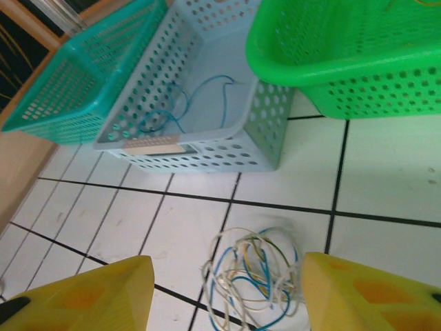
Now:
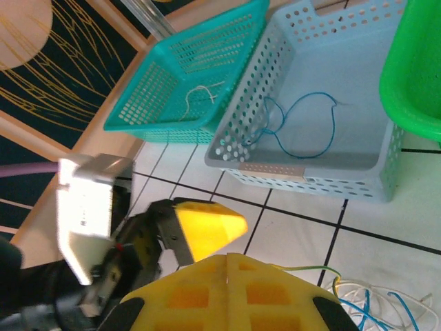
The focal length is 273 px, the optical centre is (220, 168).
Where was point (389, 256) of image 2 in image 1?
[275, 222]
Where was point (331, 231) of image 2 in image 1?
[224, 207]
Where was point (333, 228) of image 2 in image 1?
[226, 204]
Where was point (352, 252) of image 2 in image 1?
[242, 225]
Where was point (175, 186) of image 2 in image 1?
[83, 186]
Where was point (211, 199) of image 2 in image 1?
[116, 194]
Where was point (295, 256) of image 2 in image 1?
[190, 239]
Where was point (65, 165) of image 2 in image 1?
out of view
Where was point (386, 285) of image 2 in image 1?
[271, 252]
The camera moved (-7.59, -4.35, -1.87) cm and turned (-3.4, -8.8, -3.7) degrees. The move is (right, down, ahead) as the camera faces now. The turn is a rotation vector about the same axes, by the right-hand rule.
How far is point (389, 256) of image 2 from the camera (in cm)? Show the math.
Match in image 1: (275, 222)
Lens distortion: small
With the camera's turn undone = (275, 222) rotated by (3.4, 8.8, 3.7) degrees = (316, 212)
Parallax in x = 316 - 389 = -73 px
Pixels from centre = 316 - 220 = 96 px
Depth = (focal length * move right - pixels from centre * move ahead) / parallax = (273 * (-7.59) - 96 * (-1.87)) / (-73) = (-2072.07 - (-179.52)) / (-73) = -1892.55 / (-73) = 25.9 cm
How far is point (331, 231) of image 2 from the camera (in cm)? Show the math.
Match in image 1: (224, 207)
Lens distortion: small
With the camera's turn undone = (224, 207) rotated by (3.4, 8.8, 3.7) degrees = (264, 193)
Parallax in x = 264 - 331 = -67 px
Pixels from centre = 264 - 220 = 44 px
Depth = (focal length * move right - pixels from centre * move ahead) / parallax = (273 * (-7.59) - 44 * (-1.87)) / (-67) = (-2072.07 - (-82.28)) / (-67) = -1989.79 / (-67) = 29.7 cm
